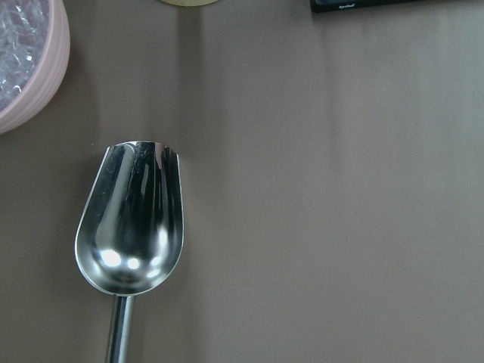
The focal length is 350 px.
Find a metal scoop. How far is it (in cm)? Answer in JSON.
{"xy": [130, 231], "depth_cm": 33.4}
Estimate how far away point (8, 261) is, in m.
0.36
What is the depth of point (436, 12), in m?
0.37
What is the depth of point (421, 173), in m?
0.37
